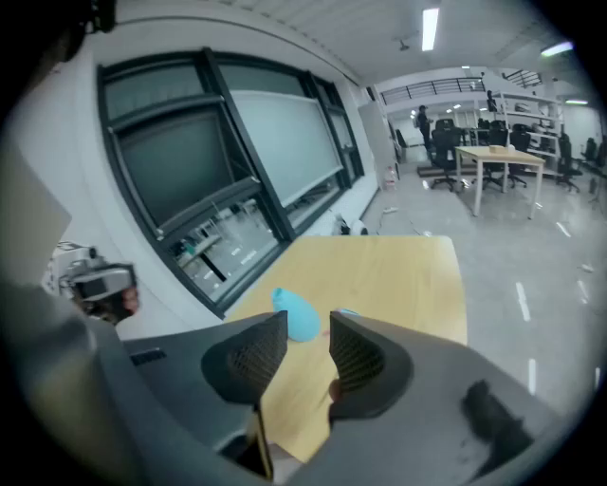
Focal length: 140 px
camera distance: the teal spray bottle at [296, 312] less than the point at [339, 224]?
yes
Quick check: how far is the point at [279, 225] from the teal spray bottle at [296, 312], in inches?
The segment joining the point at [279, 225] and the teal spray bottle at [296, 312] has a length of 47.7 inches.
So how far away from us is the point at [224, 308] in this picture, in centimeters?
The point at [224, 308] sits 100.5 centimeters from the camera.
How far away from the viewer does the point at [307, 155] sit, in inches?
Relative to the camera, the point at [307, 155] sits at a depth of 68.0 inches.
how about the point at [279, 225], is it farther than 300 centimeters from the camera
no
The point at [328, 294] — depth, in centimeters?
The point at [328, 294] is at a depth of 37.8 centimeters.
